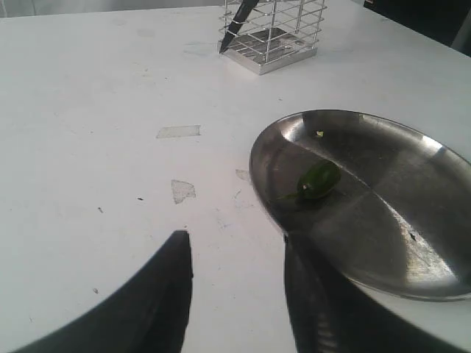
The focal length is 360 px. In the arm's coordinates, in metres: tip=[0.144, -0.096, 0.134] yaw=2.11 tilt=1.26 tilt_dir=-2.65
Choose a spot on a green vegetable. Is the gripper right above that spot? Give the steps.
Green vegetable: pixel (322, 176)
Spot straight below the gripper: below the picture
Offset right in the picture: about 0.101 m
Offset up in the picture: about 0.188 m
Picture right, in the arm's axes = (cos(yaw), sin(yaw)) = (cos(2.11), sin(2.11)) = (-0.513, 0.858)
Picture up, in the arm's axes = (-sin(yaw), cos(yaw)) = (-0.858, -0.513)
Move = offset right * picture right + offset up * picture up = 0.101 * (-0.513, 0.858) + 0.188 * (-0.858, -0.513) = (-0.213, -0.010) m
Target = tip + move = (0.144, -0.096) + (-0.213, -0.010) = (-0.069, -0.106) m
Length of the move = sqrt((-0.213)^2 + (-0.010)^2) = 0.213 m
Lined up (within 0.02 m)? 0.213 >= 0.02, so no
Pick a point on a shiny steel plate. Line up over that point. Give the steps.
Shiny steel plate: pixel (393, 224)
Spot straight below the gripper: below the picture
Offset right in the picture: about 0.168 m
Offset up in the picture: about 0.154 m
Picture right, in the arm's axes = (cos(yaw), sin(yaw)) = (cos(2.11), sin(2.11)) = (-0.513, 0.858)
Picture up, in the arm's axes = (-sin(yaw), cos(yaw)) = (-0.858, -0.513)
Move = offset right * picture right + offset up * picture up = 0.168 * (-0.513, 0.858) + 0.154 * (-0.858, -0.513) = (-0.218, 0.065) m
Target = tip + move = (0.144, -0.096) + (-0.218, 0.065) = (-0.074, -0.031) m
Length of the move = sqrt((-0.218)^2 + 0.065^2) = 0.227 m
Lined up before moving (within 0.02 m)? 0.227 >= 0.02, so no
